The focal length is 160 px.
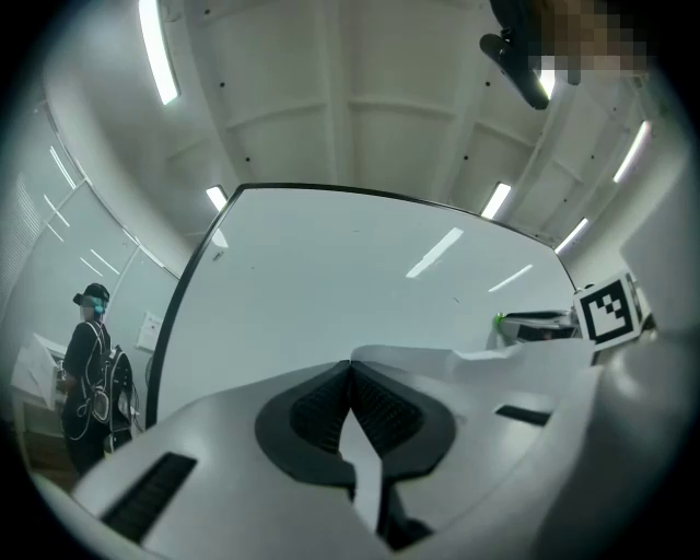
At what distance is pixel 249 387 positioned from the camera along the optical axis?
5.69 inches

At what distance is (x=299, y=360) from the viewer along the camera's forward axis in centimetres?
16.9

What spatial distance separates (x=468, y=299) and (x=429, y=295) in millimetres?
76

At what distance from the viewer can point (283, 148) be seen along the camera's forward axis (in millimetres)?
1901

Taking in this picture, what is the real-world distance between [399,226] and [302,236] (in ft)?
0.60

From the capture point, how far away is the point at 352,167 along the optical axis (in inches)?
88.30

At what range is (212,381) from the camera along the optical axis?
141mm

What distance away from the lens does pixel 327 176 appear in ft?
7.69

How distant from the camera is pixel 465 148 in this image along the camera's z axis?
1702 mm

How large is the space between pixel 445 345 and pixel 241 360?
0.829 ft

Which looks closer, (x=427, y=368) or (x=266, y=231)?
(x=427, y=368)

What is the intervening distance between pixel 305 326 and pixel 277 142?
108.29 inches

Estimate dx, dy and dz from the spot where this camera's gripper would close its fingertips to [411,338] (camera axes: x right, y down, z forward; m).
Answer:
(0.070, 0.020, 0.083)

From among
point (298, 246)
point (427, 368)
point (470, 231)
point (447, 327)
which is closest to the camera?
point (427, 368)

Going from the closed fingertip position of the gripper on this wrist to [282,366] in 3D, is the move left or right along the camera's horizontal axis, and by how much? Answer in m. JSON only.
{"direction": "left", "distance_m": 0.082}

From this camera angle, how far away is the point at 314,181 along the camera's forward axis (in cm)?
240.0

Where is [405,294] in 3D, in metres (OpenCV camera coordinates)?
(0.078, 0.021, 0.226)

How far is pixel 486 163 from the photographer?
1820 mm

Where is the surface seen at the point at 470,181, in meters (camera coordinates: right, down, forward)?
(2.001, -1.638, 2.128)

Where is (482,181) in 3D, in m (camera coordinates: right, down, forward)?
(2.234, -1.663, 2.079)

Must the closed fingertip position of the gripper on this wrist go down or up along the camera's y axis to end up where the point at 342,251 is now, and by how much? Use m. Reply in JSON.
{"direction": "up", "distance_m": 0.099}

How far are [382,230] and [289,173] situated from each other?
2717 mm

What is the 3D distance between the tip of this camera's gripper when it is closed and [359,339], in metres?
0.08

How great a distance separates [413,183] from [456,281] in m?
2.82

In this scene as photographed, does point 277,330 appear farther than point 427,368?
Yes

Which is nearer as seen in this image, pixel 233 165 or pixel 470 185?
pixel 233 165

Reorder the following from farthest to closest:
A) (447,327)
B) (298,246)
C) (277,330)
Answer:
(298,246) → (447,327) → (277,330)
